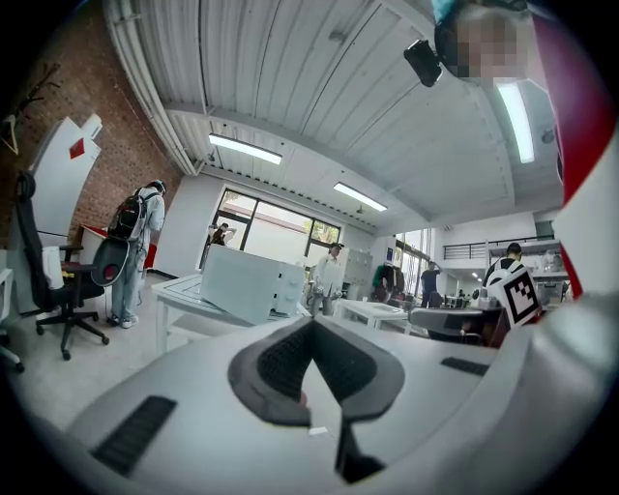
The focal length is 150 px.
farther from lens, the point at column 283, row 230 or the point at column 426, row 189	The point at column 283, row 230.
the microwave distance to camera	1.6 ft.
